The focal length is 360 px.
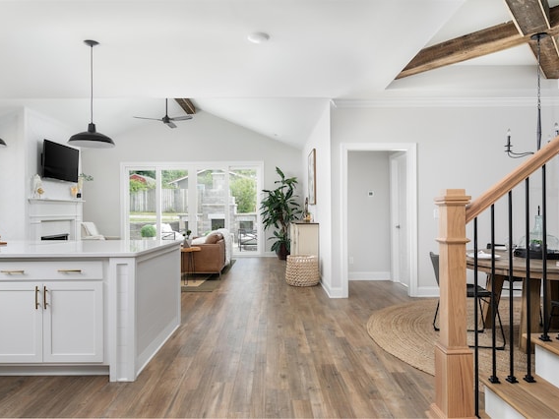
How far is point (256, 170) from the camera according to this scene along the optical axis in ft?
29.5

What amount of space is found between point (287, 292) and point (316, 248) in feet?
4.00

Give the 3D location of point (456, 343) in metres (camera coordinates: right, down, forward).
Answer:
(0.86, 0.65, 1.76)

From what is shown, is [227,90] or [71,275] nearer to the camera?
[71,275]

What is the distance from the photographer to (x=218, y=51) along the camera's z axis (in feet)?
10.6

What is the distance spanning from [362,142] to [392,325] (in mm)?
2356

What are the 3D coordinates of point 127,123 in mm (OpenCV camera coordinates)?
(-3569, -2022, 8405)

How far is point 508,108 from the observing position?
480cm

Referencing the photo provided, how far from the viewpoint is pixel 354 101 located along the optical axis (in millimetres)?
4733

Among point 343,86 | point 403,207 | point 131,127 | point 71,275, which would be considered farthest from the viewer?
point 131,127

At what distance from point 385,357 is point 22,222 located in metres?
6.10

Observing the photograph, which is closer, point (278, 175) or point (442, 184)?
point (442, 184)

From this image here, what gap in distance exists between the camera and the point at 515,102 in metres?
4.79

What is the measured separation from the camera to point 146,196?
8.96 meters

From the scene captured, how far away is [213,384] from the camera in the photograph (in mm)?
2358

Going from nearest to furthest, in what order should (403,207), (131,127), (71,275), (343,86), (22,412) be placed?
(22,412), (71,275), (343,86), (403,207), (131,127)

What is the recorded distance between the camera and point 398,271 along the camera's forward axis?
5604 mm

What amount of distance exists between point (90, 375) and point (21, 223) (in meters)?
4.67

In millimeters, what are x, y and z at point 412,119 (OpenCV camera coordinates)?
(1757, -1187, 4771)

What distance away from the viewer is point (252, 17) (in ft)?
8.68

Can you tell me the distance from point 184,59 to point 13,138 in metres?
4.48

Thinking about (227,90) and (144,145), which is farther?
(144,145)

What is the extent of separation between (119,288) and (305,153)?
6313mm
